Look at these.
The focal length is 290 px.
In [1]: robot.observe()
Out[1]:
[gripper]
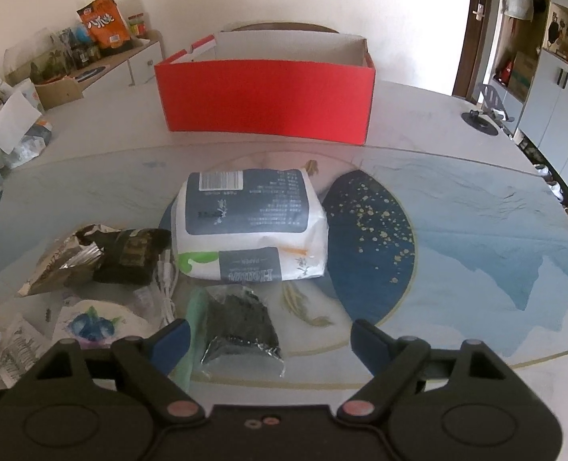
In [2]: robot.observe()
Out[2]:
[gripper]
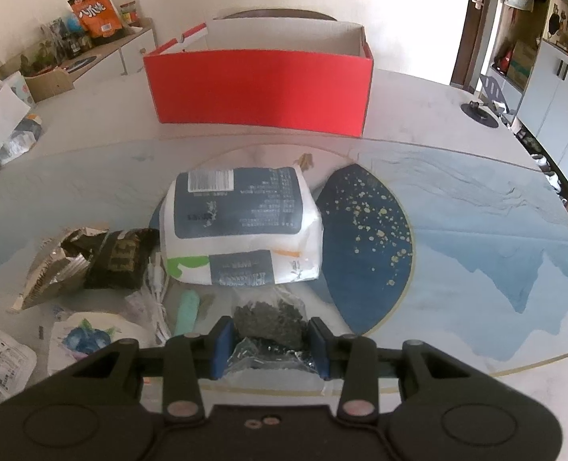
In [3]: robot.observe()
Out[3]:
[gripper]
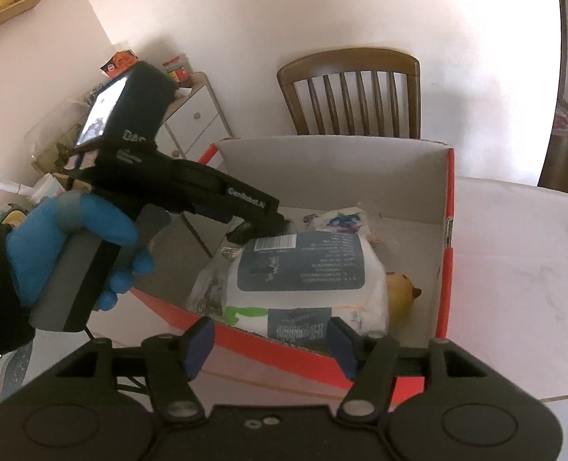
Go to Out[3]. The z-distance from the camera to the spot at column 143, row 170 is 15.3 cm.
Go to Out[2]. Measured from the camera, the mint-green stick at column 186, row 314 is 19.6 cm away.
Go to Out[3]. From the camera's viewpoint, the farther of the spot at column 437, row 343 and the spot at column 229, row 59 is the spot at column 229, row 59.
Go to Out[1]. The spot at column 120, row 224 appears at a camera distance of 27.7 cm.
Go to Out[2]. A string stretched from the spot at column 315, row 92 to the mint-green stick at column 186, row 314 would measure 26.8 cm.
